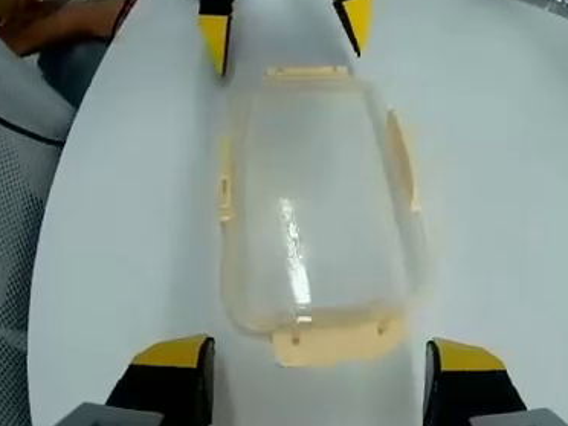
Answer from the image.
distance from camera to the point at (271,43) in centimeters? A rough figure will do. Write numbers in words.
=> twenty-six centimetres
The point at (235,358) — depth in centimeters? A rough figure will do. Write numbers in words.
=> fifteen centimetres
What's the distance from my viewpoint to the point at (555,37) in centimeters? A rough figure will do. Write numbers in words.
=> thirty-two centimetres
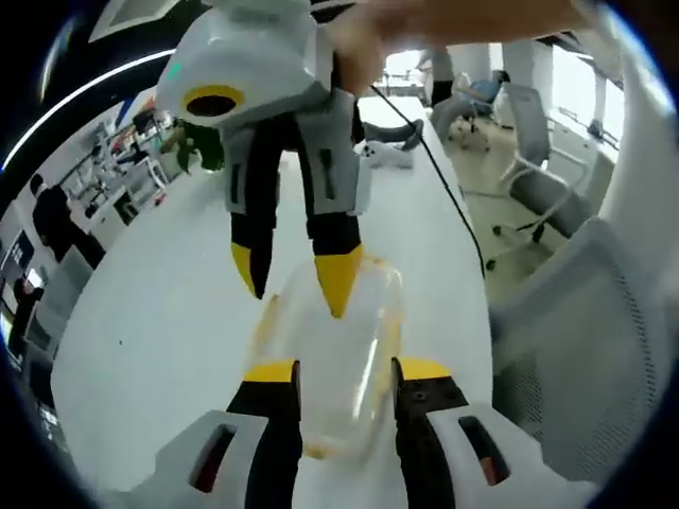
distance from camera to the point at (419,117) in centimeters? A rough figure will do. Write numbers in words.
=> eighty-three centimetres
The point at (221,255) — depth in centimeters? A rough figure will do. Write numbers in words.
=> thirty-seven centimetres
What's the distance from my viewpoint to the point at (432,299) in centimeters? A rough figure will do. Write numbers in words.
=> twenty-six centimetres
